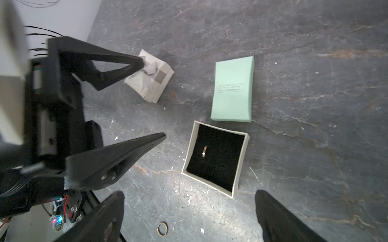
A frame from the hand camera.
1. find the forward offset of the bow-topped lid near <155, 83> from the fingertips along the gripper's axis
About 7.4 in.
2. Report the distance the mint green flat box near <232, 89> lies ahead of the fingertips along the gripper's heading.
About 4.6 in.
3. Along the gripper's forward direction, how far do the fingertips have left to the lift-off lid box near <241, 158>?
About 2.7 in.
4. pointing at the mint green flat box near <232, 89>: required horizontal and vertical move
2.1 in right, 1.6 in up.
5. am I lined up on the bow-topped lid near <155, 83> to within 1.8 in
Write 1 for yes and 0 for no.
0
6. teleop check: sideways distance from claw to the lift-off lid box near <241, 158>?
2.4 in right.
